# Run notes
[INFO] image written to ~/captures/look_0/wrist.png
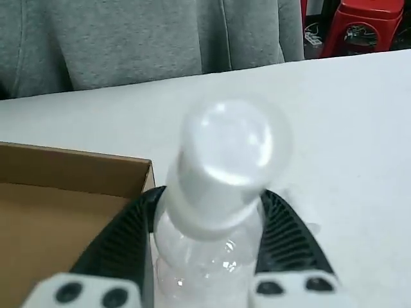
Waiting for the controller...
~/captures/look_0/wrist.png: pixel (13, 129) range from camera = 357mm
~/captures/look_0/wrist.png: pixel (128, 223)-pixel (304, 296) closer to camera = pixel (304, 296)
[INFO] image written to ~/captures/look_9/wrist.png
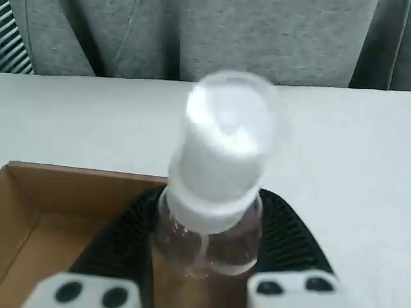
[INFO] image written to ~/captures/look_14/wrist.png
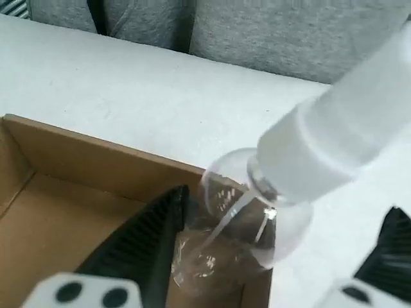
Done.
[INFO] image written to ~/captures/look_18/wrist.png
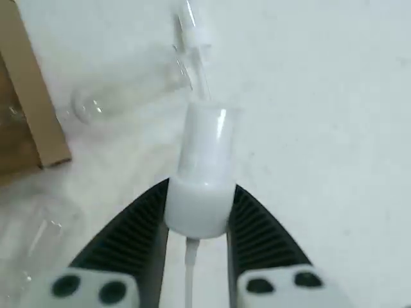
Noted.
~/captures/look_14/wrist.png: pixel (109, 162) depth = 176mm
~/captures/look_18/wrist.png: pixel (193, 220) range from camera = 115mm
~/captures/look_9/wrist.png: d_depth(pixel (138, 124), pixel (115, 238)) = 193mm
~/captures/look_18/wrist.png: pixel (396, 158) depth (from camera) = 269mm
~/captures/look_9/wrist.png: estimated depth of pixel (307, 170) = 251mm
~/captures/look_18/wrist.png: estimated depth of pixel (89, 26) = 265mm
